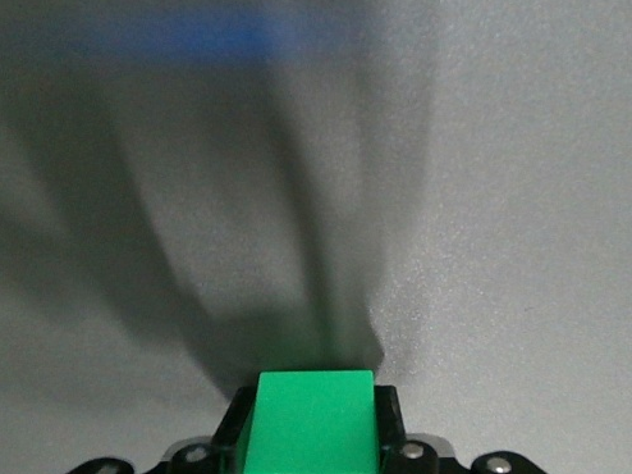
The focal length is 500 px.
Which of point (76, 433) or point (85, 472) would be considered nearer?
point (85, 472)

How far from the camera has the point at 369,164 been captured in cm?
11.8

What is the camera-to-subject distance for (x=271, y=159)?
11.6cm

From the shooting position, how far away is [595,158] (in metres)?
0.122

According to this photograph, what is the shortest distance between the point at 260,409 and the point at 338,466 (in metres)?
0.029

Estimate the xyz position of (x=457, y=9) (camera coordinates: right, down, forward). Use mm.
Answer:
(29, -47, 101)

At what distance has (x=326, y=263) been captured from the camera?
0.133 meters

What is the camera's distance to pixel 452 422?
176mm

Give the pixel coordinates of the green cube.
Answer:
[312,449]

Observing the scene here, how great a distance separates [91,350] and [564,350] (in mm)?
148

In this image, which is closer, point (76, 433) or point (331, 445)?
point (331, 445)

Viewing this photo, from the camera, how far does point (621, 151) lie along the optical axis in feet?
0.399

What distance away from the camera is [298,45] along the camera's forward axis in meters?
0.103

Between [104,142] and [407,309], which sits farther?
[407,309]

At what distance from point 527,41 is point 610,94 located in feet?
0.087

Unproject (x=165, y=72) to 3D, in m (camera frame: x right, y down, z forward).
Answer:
(-0.031, -0.034, 0.105)

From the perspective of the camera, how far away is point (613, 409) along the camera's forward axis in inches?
7.13
